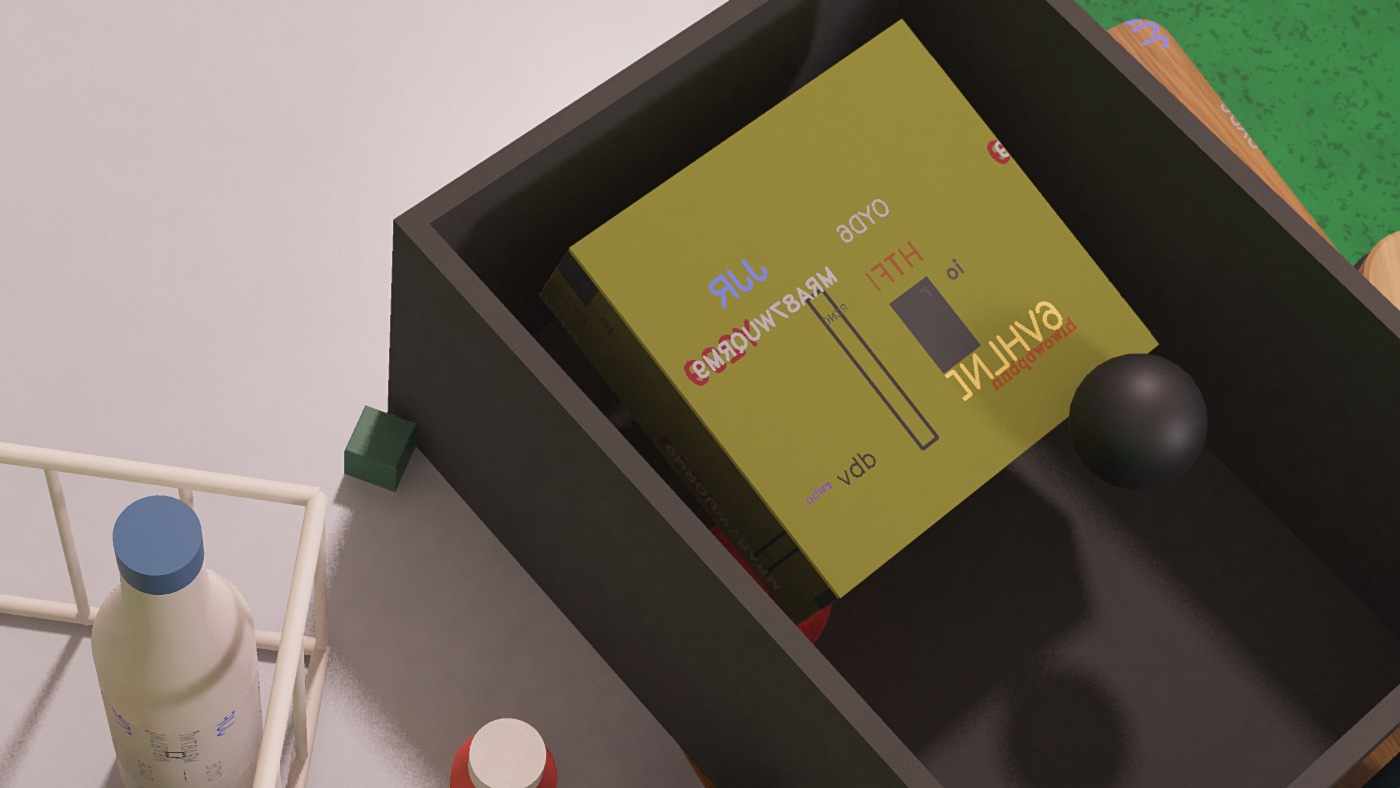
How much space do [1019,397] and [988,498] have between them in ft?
0.41

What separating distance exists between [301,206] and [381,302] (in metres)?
0.06

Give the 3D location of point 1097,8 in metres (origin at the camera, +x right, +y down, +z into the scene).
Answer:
(0.321, -0.312, 2.080)

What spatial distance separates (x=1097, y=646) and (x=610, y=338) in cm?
27.4

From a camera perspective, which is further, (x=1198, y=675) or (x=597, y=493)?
(x=1198, y=675)

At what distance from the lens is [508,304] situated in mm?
1140

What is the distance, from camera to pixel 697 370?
1.03 meters

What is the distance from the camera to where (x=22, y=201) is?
3.913ft

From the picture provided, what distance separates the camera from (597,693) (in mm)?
1116

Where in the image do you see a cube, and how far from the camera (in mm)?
(380, 448), 1130 mm

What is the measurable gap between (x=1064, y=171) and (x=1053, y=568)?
180 mm

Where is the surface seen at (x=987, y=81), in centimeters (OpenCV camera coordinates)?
(13.1, -14.3, 117.5)

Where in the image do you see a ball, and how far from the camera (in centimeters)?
(1137, 421), 102.4 centimeters

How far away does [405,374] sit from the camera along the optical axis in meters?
1.11

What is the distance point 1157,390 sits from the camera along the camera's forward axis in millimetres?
1027

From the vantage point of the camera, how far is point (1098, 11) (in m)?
2.08

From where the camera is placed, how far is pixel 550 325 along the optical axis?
3.914ft

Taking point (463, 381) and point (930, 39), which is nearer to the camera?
point (463, 381)

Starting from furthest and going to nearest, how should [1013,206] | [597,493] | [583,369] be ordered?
1. [583,369]
2. [1013,206]
3. [597,493]
